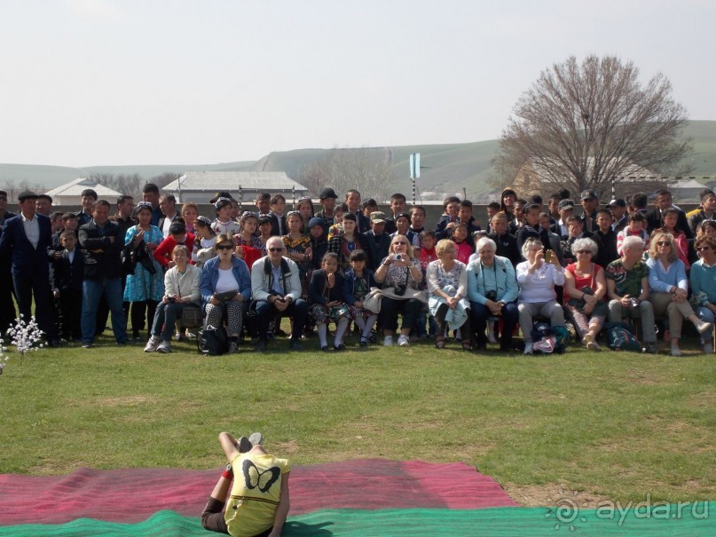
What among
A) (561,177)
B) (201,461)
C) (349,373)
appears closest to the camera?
(201,461)

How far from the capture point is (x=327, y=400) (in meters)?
7.94

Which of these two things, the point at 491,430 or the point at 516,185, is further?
the point at 516,185

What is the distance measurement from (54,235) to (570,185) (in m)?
41.1

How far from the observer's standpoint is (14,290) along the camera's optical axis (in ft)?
36.2

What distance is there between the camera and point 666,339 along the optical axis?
35.3 feet

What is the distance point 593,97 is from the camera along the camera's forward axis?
159 ft

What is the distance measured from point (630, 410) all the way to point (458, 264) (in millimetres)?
3657

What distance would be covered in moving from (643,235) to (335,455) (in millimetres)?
6543

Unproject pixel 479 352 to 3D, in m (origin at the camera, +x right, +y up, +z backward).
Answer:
(1.46, -1.01, -10.31)

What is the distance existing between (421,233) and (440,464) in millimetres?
5859

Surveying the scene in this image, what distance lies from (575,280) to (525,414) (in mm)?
3678

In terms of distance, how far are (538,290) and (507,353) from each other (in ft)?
2.90

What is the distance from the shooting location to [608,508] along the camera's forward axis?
516 centimetres

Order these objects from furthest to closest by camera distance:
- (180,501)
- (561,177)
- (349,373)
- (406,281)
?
(561,177) > (406,281) > (349,373) > (180,501)

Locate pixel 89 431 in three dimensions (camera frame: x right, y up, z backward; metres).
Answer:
(-2.20, -1.33, -7.02)

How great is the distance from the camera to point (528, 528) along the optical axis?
4738 millimetres

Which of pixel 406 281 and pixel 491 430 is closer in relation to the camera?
pixel 491 430

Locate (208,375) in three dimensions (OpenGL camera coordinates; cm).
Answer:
(-158, -113, -910)

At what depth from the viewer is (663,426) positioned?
7.01 meters

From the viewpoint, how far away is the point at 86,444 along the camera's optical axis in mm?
6680

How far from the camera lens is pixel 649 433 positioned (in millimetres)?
6793

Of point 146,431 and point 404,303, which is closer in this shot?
point 146,431
